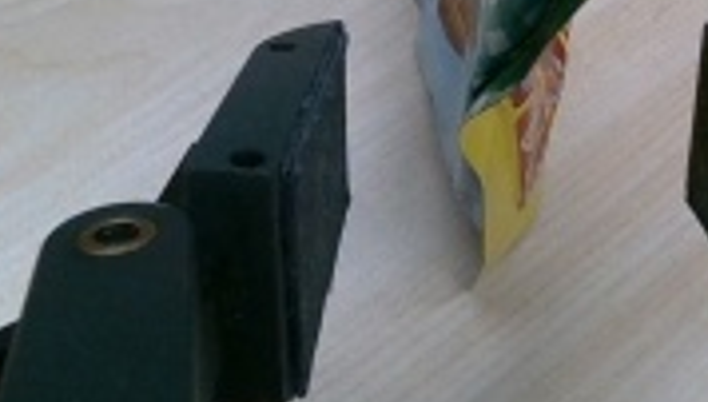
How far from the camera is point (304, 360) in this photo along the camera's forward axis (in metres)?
0.088

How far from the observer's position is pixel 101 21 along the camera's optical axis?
18.6 centimetres

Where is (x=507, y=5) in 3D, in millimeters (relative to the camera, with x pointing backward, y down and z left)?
(-97, -22, -18)

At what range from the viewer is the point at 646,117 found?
0.178 meters

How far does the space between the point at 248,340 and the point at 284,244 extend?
0.010 metres

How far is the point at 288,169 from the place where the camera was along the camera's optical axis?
0.261ft

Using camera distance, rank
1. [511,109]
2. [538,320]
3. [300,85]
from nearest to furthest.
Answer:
1. [300,85]
2. [511,109]
3. [538,320]

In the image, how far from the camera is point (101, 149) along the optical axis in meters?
0.173

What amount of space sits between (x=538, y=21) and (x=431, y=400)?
0.077 meters

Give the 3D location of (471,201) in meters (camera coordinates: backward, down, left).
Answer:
(-0.141, 0.000, -0.019)

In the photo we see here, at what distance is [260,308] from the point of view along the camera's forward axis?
84 mm

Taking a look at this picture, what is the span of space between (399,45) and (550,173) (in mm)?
43

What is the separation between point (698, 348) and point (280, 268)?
0.104m

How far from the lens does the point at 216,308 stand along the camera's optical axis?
0.274 feet

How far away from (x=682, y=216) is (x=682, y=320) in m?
0.022

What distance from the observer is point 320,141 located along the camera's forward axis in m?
0.093

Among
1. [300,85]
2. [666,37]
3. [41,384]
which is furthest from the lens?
[666,37]

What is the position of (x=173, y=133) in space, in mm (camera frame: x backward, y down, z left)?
(-174, -14, 35)

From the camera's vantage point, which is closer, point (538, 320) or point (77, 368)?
point (77, 368)

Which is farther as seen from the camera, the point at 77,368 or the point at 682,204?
the point at 682,204

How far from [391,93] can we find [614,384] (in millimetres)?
72

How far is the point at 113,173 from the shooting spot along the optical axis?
0.170m

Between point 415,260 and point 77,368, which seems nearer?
point 77,368
